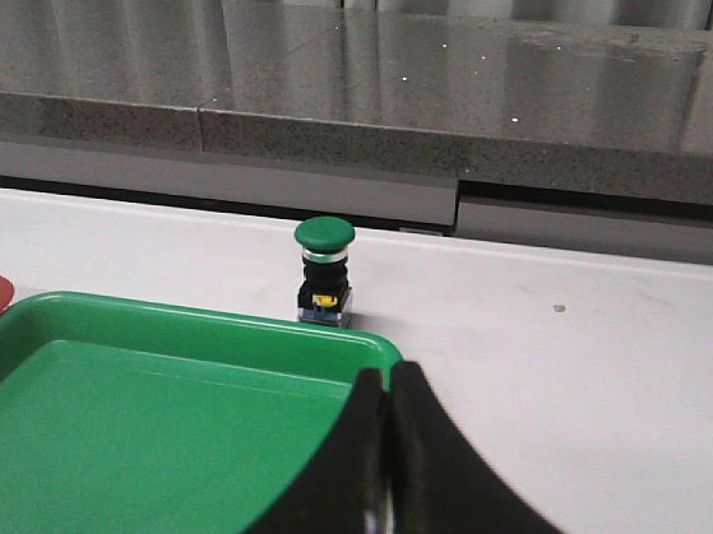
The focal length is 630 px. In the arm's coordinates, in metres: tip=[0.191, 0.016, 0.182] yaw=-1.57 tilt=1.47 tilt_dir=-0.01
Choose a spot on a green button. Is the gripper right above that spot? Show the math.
Green button: at (325, 233)
Where the gripper would land: below the picture
Error right in the picture ≈ -0.036 m
Error up in the picture ≈ 0.263 m
Picture right, in the arm's axes = (cos(yaw), sin(yaw)) = (cos(-1.57), sin(-1.57)) = (0.001, -1.000)
Picture up, in the arm's axes = (-sin(yaw), cos(yaw)) = (1.000, 0.001)
Move = error right × picture right + error up × picture up = -0.036 × (0.001, -1.000) + 0.263 × (1.000, 0.001) = (0.263, 0.036) m
Goal = tip + move = (0.191, 0.016) + (0.263, 0.036) = (0.454, 0.052) m
Length of the move = √(0.263² + 0.036²) = 0.265 m
Lined up (within 0.02 m)? 0.265 ≥ 0.02, so no
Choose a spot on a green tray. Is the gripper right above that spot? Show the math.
Green tray: at (144, 427)
Where the gripper would land: below the picture
Error right in the picture ≈ -0.127 m
Error up in the picture ≈ 0.174 m
Picture right, in the arm's axes = (cos(yaw), sin(yaw)) = (cos(-1.57), sin(-1.57)) = (0.001, -1.000)
Picture up, in the arm's axes = (-sin(yaw), cos(yaw)) = (1.000, 0.001)
Move = error right × picture right + error up × picture up = -0.127 × (0.001, -1.000) + 0.174 × (1.000, 0.001) = (0.174, 0.127) m
Goal = tip + move = (0.191, 0.016) + (0.174, 0.127) = (0.365, 0.143) m
Length of the move = √(0.174² + 0.127²) = 0.215 m
Lined up (within 0.02 m)? 0.215 ≥ 0.02, so no
